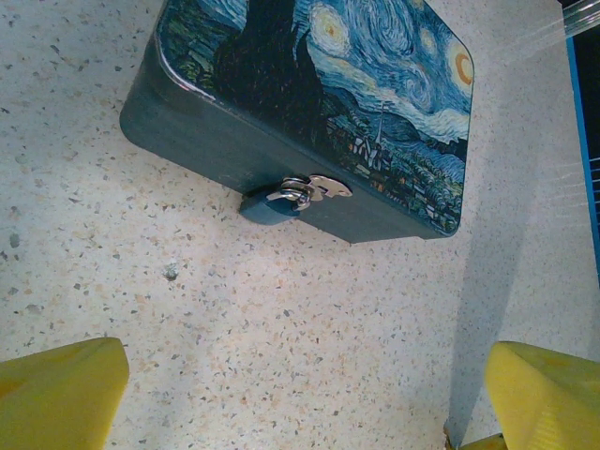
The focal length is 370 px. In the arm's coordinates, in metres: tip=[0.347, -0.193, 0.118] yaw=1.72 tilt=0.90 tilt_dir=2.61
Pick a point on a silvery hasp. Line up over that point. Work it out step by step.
Silvery hasp: pixel (319, 187)
Where the gripper would land: (169, 326)
Offset right in the image ≈ 0.045 m
Offset up in the image ≈ 0.064 m
Image right, in the arm's axes = (cos(yaw), sin(yaw)) = (cos(1.72), sin(1.72)) = (-0.149, 0.989)
Image up, in the arm's axes = (-sin(yaw), cos(yaw)) = (-0.989, -0.149)
Move = offset right * image right + offset up * image up = 0.045 * (-0.149, 0.989) + 0.064 * (-0.989, -0.149) = (-0.070, 0.035) m
Goal = tip + move = (0.347, -0.193) + (-0.070, 0.035) = (0.277, -0.158) m
Length of the move = sqrt((-0.070)^2 + 0.035^2) = 0.078 m
Lined up already (within 0.02 m)? 0.078 >= 0.02, so no
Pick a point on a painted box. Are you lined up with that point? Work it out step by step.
Painted box: pixel (376, 84)
Where the gripper would land: (169, 326)
Offset right in the image ≈ 0.064 m
Offset up in the image ≈ 0.114 m
Image right, in the arm's axes = (cos(yaw), sin(yaw)) = (cos(1.72), sin(1.72)) = (-0.149, 0.989)
Image up, in the arm's axes = (-sin(yaw), cos(yaw)) = (-0.989, -0.149)
Move = offset right * image right + offset up * image up = 0.064 * (-0.149, 0.989) + 0.114 * (-0.989, -0.149) = (-0.122, 0.046) m
Goal = tip + move = (0.347, -0.193) + (-0.122, 0.046) = (0.225, -0.147) m
Length of the move = sqrt((-0.122)^2 + 0.046^2) = 0.130 m
Lined up (within 0.02 m)? 0.130 >= 0.02, so no
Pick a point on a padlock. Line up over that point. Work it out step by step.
Padlock: pixel (266, 207)
Where the gripper would land: (169, 326)
Offset right in the image ≈ 0.037 m
Offset up in the image ≈ 0.060 m
Image right, in the arm's axes = (cos(yaw), sin(yaw)) = (cos(1.72), sin(1.72)) = (-0.149, 0.989)
Image up, in the arm's axes = (-sin(yaw), cos(yaw)) = (-0.989, -0.149)
Move = offset right * image right + offset up * image up = 0.037 * (-0.149, 0.989) + 0.060 * (-0.989, -0.149) = (-0.065, 0.028) m
Goal = tip + move = (0.347, -0.193) + (-0.065, 0.028) = (0.282, -0.165) m
Length of the move = sqrt((-0.065)^2 + 0.028^2) = 0.071 m
Lined up already (within 0.02 m)? 0.071 >= 0.02, so no
